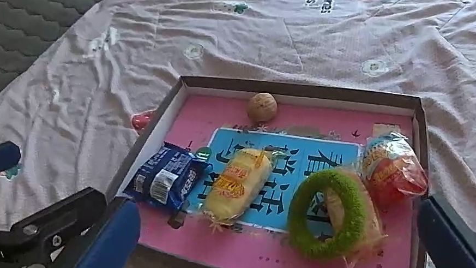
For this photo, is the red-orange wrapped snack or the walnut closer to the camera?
red-orange wrapped snack

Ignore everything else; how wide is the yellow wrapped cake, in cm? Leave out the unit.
4.0

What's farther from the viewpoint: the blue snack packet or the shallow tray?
blue snack packet

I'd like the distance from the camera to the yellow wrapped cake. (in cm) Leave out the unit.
30.6

